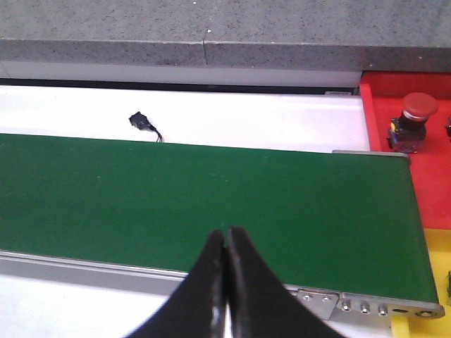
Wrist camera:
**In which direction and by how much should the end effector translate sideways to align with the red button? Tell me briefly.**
About 8.6 in right.

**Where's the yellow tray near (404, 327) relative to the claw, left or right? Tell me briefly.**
Right!

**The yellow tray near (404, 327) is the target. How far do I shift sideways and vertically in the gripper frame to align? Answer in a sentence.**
It's 5.9 in right and 6.4 in down in the gripper's frame.

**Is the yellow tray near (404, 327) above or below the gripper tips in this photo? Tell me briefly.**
The yellow tray near (404, 327) appears below the gripper tips in the photo.

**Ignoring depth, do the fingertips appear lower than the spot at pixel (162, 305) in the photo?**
No.

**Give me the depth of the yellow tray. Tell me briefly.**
Approximately 11.6 in.

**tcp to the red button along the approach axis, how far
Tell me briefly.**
About 11.2 in along the axis.

